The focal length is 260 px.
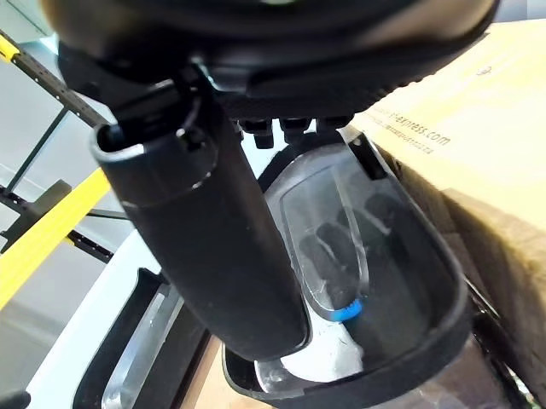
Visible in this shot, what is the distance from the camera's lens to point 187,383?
0.219m

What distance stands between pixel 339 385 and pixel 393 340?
0.042 m

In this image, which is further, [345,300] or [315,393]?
[345,300]

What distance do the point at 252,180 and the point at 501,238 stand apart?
0.107 meters

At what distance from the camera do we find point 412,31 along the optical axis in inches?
1.85

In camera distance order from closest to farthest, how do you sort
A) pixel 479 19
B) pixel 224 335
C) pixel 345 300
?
1. pixel 479 19
2. pixel 224 335
3. pixel 345 300

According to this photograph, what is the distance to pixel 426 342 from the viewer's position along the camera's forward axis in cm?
9.1

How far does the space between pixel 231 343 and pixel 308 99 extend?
0.079 meters

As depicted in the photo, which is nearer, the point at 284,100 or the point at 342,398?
the point at 284,100

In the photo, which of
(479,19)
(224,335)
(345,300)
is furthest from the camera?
(345,300)

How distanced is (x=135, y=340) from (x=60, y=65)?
31.1 cm

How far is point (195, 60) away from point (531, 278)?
0.130 meters

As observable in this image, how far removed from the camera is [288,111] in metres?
0.064

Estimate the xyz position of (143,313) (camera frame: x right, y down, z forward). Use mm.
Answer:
(-154, 125, 310)

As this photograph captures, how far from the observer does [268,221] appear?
0.071 meters

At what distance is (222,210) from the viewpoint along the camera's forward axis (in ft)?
0.197

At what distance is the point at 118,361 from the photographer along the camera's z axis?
0.890ft

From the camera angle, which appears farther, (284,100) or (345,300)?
(345,300)

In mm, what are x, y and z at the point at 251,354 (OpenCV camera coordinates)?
(-7, 51, 91)

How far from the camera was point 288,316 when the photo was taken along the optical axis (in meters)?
0.085

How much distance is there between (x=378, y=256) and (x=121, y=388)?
0.270 meters

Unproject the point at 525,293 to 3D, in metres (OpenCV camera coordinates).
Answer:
(0.101, 0.034, 0.101)

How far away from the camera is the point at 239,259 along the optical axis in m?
0.068
